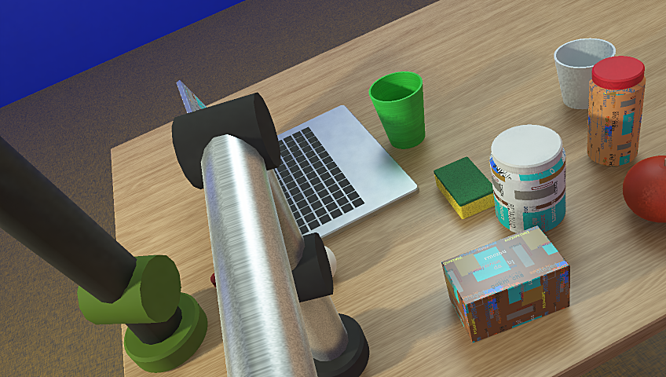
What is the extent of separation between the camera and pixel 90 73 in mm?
3456

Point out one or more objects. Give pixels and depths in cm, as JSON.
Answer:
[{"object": "cup", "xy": [401, 112], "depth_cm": 84.5}, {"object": "jar", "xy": [528, 178], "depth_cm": 63.2}]

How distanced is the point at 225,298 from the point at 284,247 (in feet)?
0.18

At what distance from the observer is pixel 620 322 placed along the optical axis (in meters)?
0.58

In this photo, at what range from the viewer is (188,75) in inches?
118.45

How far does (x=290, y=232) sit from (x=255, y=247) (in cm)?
15.3

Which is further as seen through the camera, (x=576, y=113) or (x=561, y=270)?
(x=576, y=113)

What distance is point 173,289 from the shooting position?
0.68 m

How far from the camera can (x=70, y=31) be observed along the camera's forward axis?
132.38 inches

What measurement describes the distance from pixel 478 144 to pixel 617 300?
339mm

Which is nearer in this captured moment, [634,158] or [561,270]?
[561,270]

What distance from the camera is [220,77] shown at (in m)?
2.87

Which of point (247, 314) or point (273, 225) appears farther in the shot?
point (273, 225)

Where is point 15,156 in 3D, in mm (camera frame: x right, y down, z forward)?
(-296, -30, 496)

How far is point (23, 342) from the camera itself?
1.79m

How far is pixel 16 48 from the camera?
330.4 centimetres

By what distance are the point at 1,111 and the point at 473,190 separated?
140.05 inches

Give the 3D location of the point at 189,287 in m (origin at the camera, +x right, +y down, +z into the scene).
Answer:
(-0.217, 0.149, 0.807)
